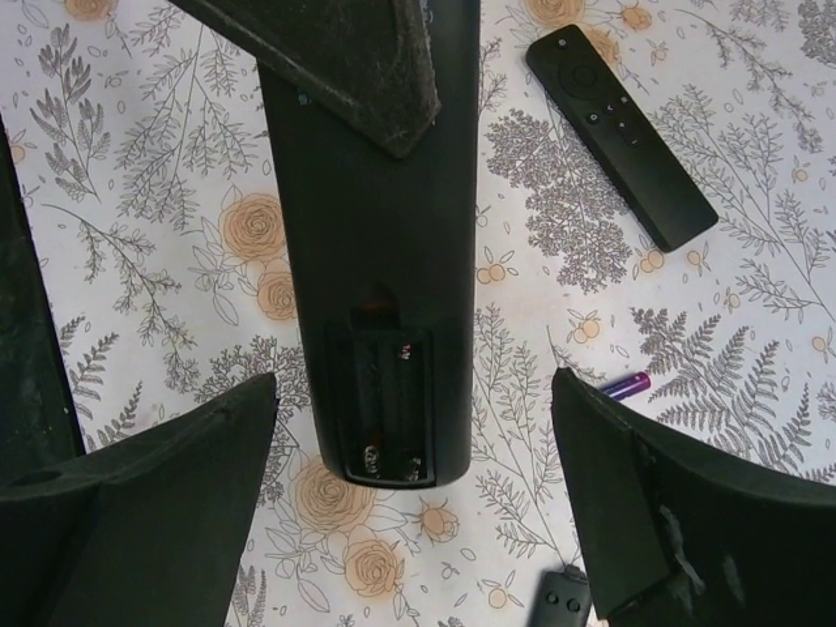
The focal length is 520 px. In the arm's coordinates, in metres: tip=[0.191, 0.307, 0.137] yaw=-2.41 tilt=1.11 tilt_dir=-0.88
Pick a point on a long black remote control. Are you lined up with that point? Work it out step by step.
Long black remote control: pixel (636, 160)
Going straight down, the gripper lands at: (413, 385)
Error right in the image ≈ 0.137 m
Error up in the image ≈ 0.143 m
Image right, in the arm's axes = (cos(yaw), sin(yaw)) = (cos(-2.41), sin(-2.41)) = (-0.744, -0.668)
Image up, in the arm's axes = (-sin(yaw), cos(yaw)) = (0.668, -0.744)
Move = error right · image right + error up · image up = 0.137 · (-0.744, -0.668) + 0.143 · (0.668, -0.744) = (-0.006, -0.198) m
Target = tip + move = (0.191, 0.307) + (-0.006, -0.198) = (0.185, 0.109) m
Length of the move = √((-0.006)² + (-0.198)²) = 0.198 m
Lined up (within 0.02 m)? 0.198 ≥ 0.02, so no
